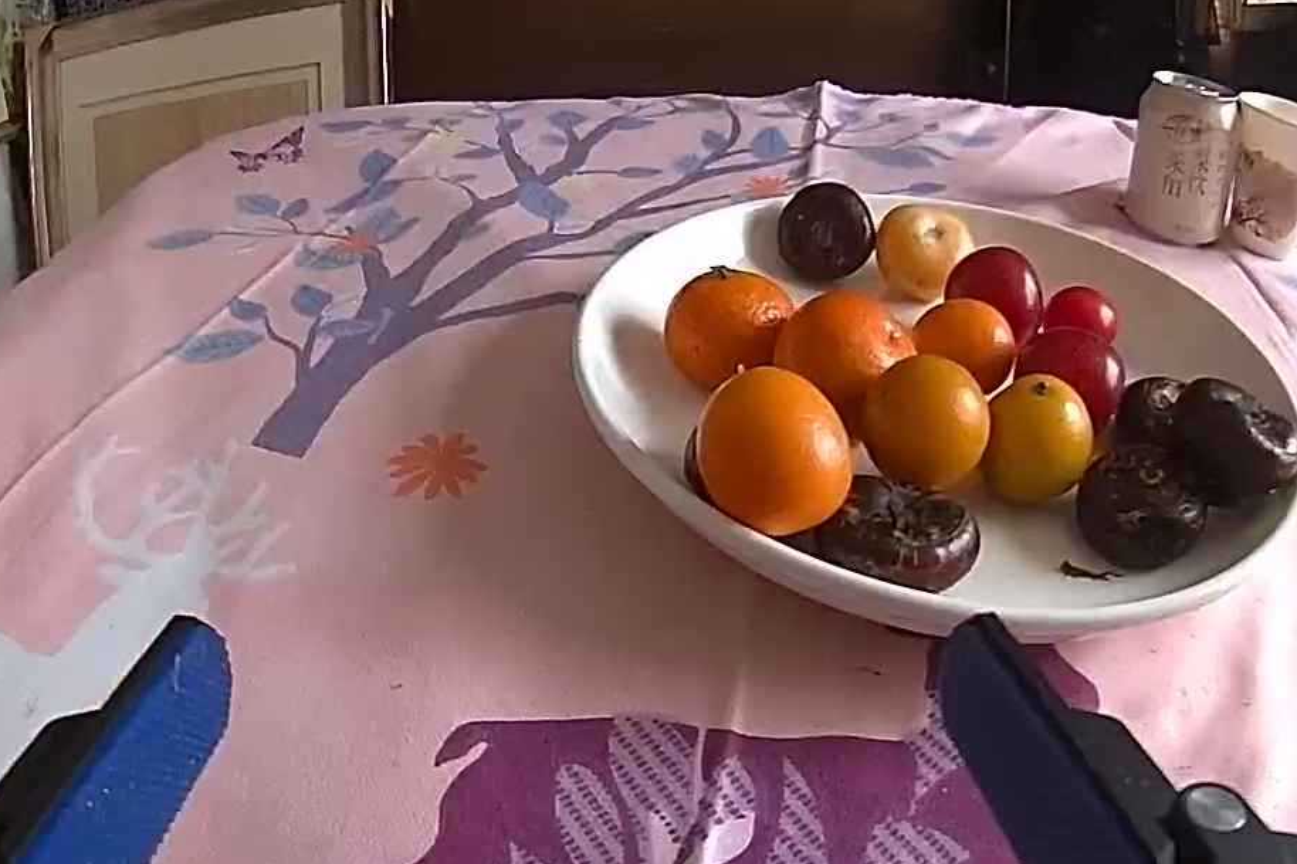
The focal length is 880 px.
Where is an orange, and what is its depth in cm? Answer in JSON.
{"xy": [772, 439], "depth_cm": 19.7}
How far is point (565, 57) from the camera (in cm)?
116.3
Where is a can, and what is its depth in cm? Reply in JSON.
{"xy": [1181, 163], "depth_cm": 38.9}
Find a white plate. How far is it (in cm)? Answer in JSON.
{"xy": [1008, 586], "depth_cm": 21.1}
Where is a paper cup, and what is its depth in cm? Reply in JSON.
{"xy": [1292, 144], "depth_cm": 34.7}
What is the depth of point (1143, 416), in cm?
24.3
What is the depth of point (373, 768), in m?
0.189
